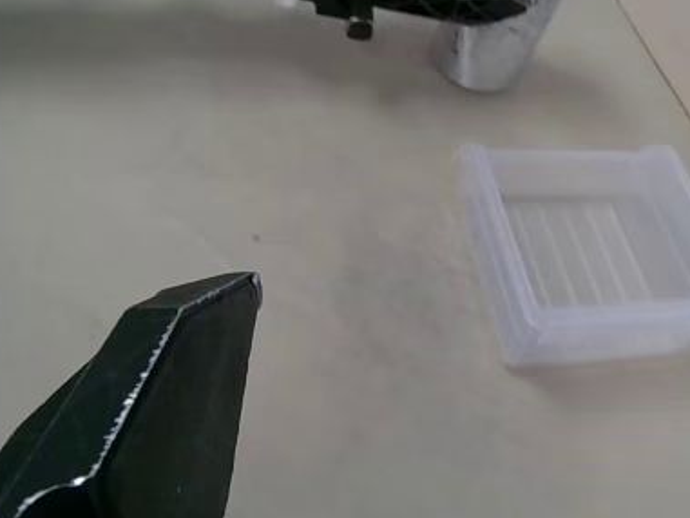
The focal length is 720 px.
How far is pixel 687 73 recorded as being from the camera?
41.5 cm

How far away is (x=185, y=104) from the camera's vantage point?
33.4 centimetres

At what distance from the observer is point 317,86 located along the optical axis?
0.36 m

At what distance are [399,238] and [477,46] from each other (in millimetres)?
115

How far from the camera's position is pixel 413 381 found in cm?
27.7

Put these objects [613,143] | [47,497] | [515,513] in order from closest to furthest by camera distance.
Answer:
[47,497], [515,513], [613,143]

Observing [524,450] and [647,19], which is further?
[647,19]

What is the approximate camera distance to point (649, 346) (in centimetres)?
29.7

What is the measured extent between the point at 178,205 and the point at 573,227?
178 mm

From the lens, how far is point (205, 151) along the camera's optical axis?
324mm

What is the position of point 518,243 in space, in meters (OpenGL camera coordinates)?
(0.079, 0.007, -0.318)

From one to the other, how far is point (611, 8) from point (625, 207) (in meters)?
0.19

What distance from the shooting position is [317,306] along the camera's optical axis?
0.29 m

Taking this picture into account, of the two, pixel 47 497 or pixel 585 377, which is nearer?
pixel 47 497

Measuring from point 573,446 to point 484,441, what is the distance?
36 mm

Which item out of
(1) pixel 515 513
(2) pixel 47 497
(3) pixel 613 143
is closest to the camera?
(2) pixel 47 497

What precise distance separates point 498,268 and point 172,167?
0.15m

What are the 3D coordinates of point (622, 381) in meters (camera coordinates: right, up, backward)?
(0.117, -0.052, -0.291)

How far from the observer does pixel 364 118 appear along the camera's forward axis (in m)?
0.35

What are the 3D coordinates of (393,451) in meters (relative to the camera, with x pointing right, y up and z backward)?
(0.018, -0.069, -0.258)

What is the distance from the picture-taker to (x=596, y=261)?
31.6 cm

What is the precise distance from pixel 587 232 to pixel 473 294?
68 millimetres
